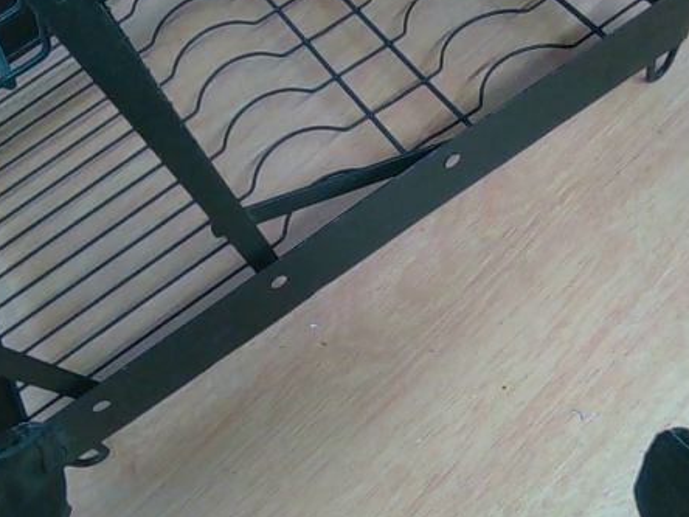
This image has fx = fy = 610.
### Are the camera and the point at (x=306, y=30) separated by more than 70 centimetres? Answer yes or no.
no

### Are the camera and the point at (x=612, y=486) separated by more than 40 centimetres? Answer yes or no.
no

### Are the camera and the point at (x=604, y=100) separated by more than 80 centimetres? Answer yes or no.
no

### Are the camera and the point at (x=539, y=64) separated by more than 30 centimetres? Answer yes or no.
yes

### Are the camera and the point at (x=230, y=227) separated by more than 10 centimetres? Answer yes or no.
yes

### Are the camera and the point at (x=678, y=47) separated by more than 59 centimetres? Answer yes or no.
no

